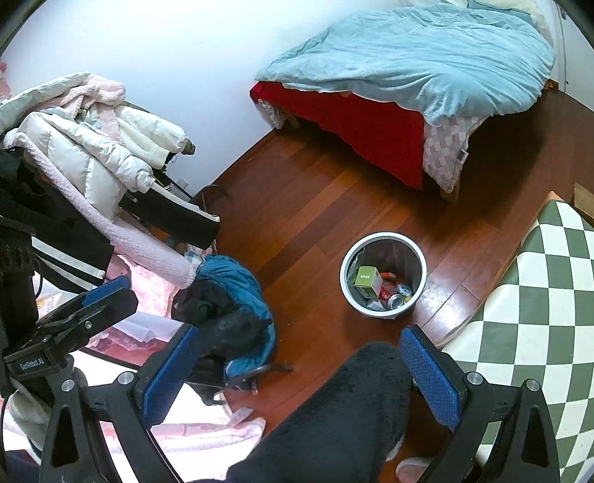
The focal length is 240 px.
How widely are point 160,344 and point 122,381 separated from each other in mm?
745

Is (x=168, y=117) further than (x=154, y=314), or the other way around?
(x=168, y=117)

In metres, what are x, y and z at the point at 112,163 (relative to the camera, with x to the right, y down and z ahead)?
(-0.530, -0.237, 0.518)

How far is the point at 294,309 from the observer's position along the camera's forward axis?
3.319 feet

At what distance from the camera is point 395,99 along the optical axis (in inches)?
25.60

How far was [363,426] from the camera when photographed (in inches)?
11.41

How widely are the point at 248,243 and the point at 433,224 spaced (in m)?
0.968

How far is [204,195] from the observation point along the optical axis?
72.63 inches

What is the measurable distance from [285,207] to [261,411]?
1063 mm

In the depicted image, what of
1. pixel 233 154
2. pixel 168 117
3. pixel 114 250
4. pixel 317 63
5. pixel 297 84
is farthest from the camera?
pixel 233 154

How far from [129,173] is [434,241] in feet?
3.624

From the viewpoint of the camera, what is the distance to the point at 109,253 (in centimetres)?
55.1

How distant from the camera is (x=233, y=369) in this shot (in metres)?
0.812

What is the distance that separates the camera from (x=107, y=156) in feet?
1.648

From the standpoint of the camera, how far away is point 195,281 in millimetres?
876

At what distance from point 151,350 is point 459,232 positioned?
121.3 centimetres

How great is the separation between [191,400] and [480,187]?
156.5 cm

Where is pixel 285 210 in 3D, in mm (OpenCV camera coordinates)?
(-67, -175, 1363)

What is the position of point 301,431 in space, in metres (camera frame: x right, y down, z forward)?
(0.007, 0.305, 0.301)

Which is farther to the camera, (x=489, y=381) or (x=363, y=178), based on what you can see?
(x=363, y=178)

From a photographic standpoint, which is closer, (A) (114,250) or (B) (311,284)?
(A) (114,250)

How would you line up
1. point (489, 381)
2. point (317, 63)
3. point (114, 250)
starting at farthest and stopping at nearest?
point (317, 63) → point (114, 250) → point (489, 381)

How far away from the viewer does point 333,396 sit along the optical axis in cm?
34.1
